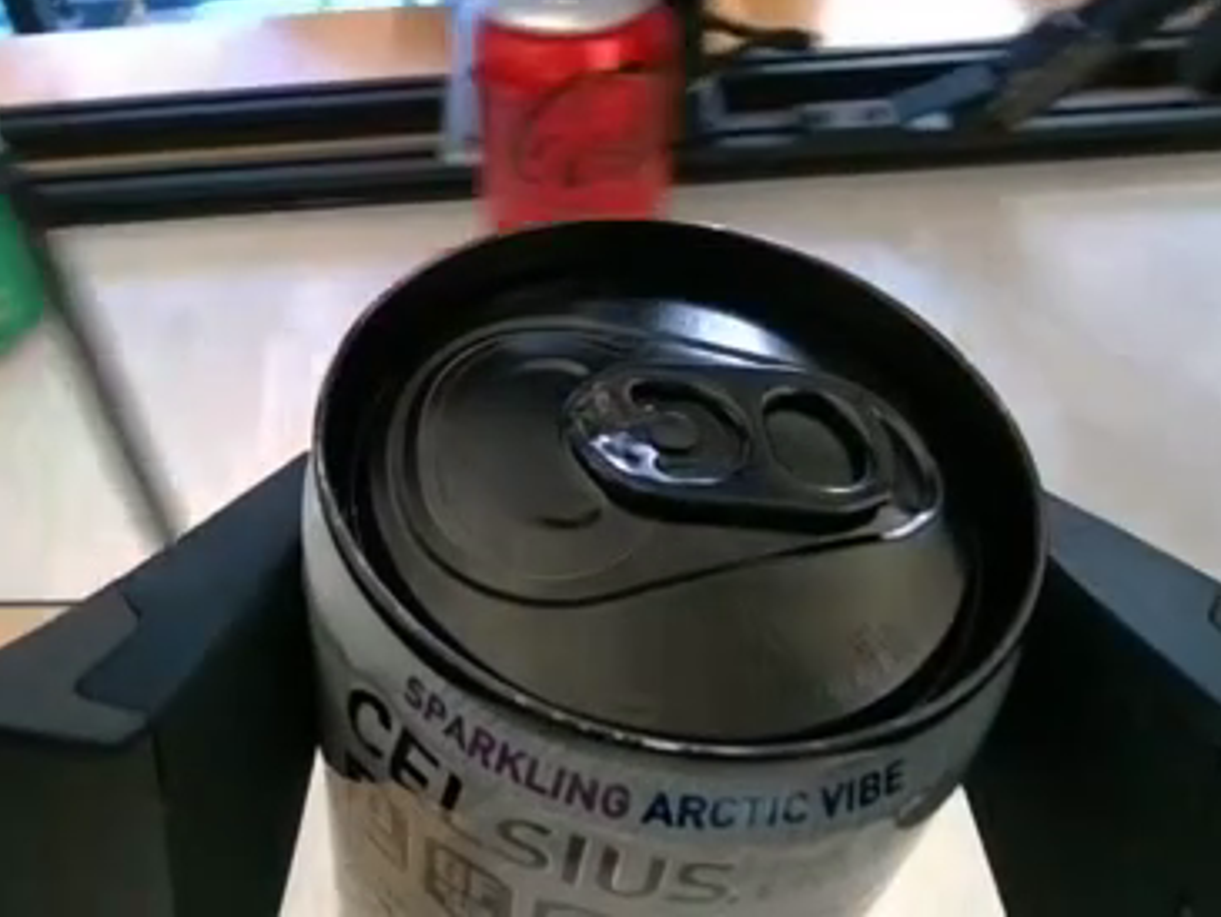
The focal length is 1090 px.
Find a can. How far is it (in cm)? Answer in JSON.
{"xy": [667, 550], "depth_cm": 7.8}
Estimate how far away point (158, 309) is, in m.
0.43
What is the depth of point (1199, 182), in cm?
43.7
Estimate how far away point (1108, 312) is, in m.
0.39
